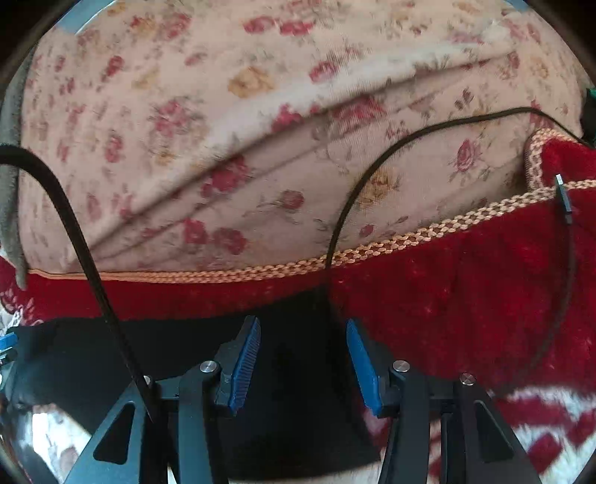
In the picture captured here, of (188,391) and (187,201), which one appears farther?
(187,201)

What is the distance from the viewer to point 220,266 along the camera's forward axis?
15.7cm

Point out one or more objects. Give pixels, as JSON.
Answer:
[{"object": "black cable", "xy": [79, 241]}]

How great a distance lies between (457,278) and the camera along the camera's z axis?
10.4 centimetres

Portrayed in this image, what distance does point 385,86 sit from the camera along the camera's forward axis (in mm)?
81

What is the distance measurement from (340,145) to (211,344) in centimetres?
13.9

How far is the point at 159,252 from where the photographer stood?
154 millimetres

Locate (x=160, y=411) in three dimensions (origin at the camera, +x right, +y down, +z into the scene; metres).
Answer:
(-0.049, 0.052, 0.058)

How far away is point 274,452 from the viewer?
0.298 ft

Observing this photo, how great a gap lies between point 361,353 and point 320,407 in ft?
0.14

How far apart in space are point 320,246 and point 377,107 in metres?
0.08

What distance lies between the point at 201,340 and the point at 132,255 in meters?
0.10

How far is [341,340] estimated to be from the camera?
0.12m

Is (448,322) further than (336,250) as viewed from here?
No

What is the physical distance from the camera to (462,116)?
7.8 cm

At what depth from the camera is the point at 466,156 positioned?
3.48 inches

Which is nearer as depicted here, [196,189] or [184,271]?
[196,189]

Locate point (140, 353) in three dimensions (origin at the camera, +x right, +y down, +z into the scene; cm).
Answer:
(-12.2, 6.8, 13.6)
